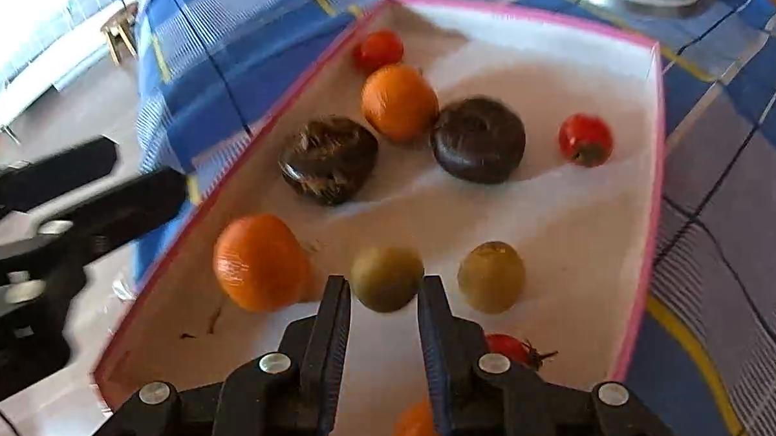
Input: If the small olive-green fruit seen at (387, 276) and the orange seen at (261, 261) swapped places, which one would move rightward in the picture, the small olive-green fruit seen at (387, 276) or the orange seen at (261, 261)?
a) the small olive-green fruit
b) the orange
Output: b) the orange
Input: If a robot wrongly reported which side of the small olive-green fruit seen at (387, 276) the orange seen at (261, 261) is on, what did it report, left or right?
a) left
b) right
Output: b) right
